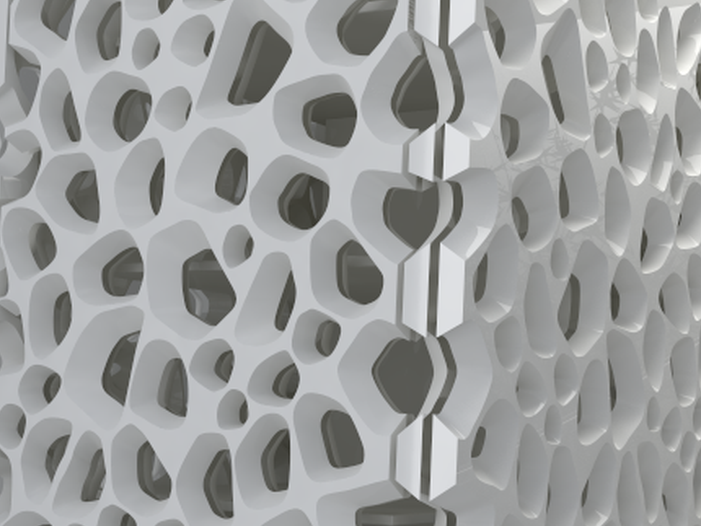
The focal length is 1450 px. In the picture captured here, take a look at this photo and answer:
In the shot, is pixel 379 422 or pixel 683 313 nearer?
pixel 379 422

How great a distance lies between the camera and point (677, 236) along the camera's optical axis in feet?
10.9

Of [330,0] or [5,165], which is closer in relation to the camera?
[330,0]

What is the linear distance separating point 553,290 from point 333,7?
661 millimetres

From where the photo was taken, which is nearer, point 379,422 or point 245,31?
point 379,422

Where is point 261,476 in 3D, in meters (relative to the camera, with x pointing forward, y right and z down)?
(2.69, -0.17, 0.40)

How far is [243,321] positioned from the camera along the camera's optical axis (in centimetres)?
270

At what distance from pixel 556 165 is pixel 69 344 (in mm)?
1037

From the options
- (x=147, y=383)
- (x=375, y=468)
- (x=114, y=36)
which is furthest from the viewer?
(x=114, y=36)

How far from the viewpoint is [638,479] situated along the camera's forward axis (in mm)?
3040

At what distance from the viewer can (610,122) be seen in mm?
2940

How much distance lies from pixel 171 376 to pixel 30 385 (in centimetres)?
33

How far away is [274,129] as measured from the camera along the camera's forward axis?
2.70 m

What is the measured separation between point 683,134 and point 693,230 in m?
0.23

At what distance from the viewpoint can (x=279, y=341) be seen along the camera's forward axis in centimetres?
264

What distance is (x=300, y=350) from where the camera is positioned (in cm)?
263

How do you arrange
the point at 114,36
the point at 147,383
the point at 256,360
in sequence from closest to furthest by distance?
1. the point at 256,360
2. the point at 147,383
3. the point at 114,36

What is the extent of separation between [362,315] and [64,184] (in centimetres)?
84

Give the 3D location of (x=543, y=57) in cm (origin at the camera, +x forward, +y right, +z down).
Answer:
(291, 38, -41)

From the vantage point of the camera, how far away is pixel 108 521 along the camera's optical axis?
112 inches

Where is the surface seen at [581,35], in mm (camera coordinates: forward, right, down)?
(2832, 446, -438)

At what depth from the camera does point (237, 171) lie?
3765 millimetres

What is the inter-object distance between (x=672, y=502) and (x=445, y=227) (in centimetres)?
107
